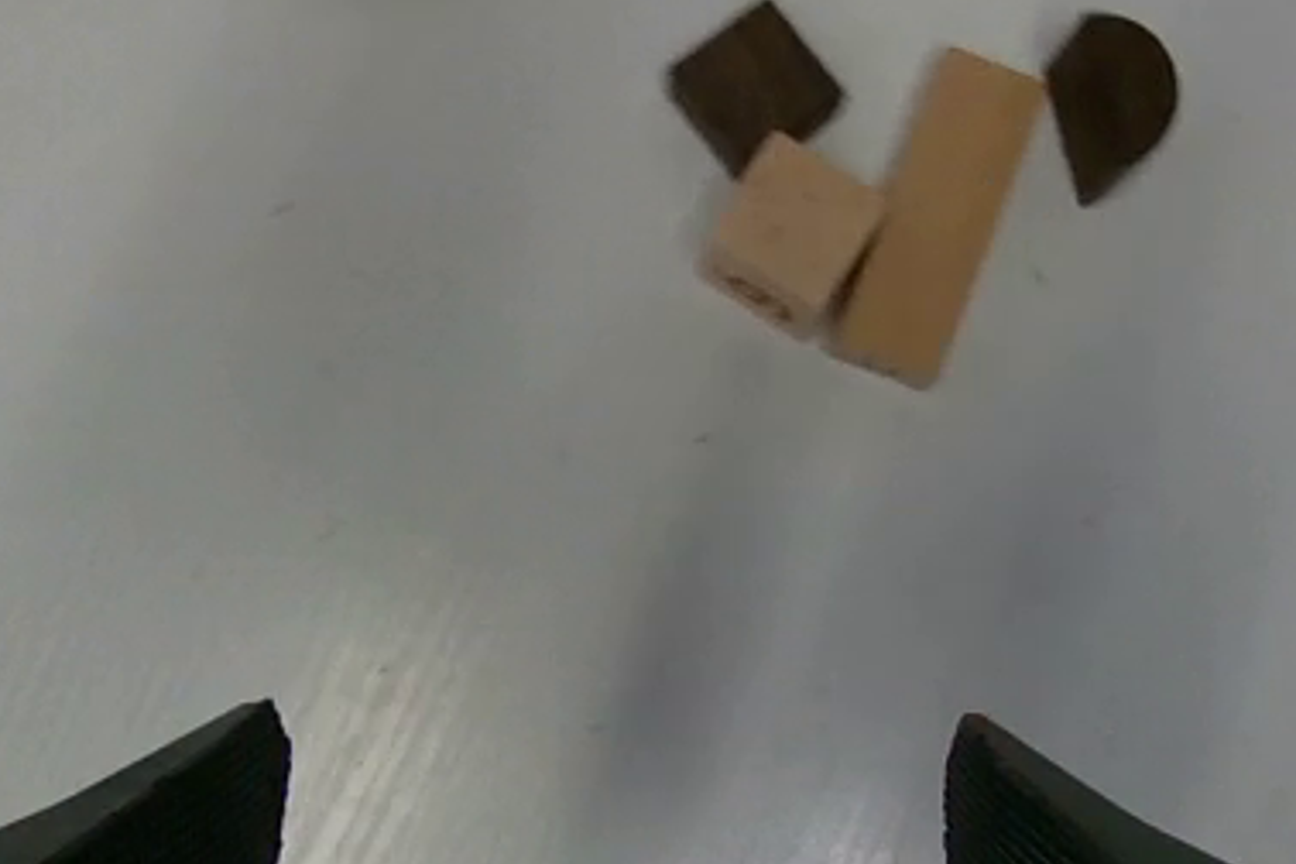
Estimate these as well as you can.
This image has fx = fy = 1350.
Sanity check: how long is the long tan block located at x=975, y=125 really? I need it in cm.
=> around 7.6cm
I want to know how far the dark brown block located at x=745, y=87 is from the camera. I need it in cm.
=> Somewhere near 30.4cm.
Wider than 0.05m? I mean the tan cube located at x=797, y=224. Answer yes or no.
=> no
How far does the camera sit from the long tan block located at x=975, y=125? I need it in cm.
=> Maybe 30.3cm.
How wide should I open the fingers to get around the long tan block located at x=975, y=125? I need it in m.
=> Just about 0.025m.
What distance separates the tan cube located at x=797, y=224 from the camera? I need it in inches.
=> About 11.3in from the camera.
